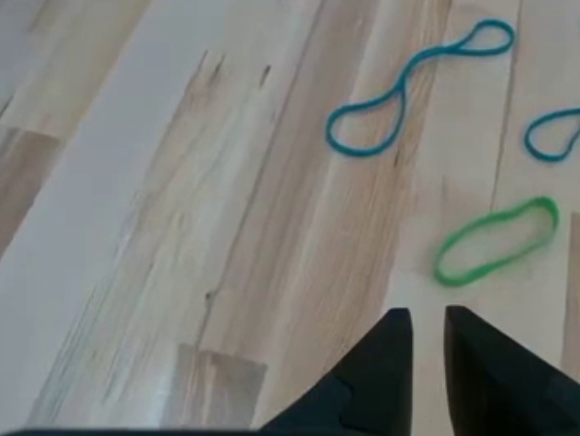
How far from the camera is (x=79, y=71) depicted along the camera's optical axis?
0.317 metres

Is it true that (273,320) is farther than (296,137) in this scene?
No

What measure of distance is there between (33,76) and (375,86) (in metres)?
0.185

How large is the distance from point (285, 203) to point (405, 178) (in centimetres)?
6.4

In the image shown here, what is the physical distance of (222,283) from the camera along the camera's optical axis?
256 mm

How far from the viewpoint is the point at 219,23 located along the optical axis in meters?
0.331

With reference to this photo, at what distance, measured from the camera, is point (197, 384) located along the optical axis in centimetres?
23.6

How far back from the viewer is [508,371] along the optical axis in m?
0.071

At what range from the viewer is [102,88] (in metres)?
0.311

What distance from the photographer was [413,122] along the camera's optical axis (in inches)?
11.53

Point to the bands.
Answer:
(495, 242)

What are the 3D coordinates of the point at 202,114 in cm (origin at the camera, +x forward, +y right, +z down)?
(30.1, -4.5, -5.5)

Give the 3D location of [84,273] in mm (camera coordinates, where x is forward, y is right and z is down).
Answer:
(262, -92, 26)

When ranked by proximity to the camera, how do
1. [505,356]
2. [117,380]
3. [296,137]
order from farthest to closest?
1. [296,137]
2. [117,380]
3. [505,356]

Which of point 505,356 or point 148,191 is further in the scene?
point 148,191

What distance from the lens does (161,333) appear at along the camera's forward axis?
24.7 cm

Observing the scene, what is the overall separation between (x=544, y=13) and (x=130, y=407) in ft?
1.077

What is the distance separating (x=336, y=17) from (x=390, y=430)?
1.017 ft
